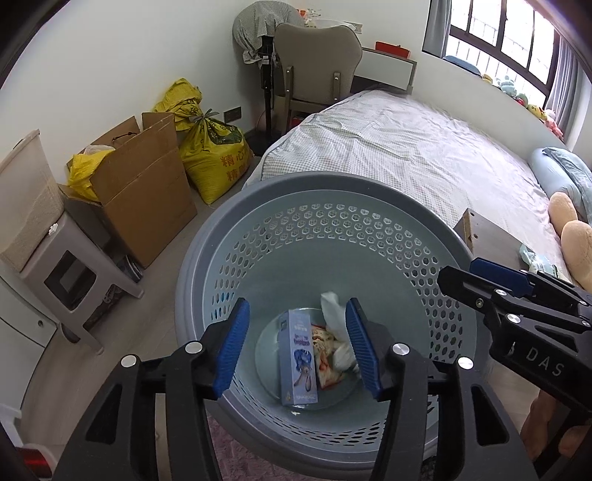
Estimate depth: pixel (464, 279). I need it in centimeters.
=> approx. 10.7cm
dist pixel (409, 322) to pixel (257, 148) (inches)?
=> approx. 58.0in
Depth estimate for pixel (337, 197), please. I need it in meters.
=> approx. 0.242m
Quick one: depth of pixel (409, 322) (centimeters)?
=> approx. 25.7cm
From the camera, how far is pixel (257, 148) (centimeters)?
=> approx. 142.2cm
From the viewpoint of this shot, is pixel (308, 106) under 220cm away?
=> yes
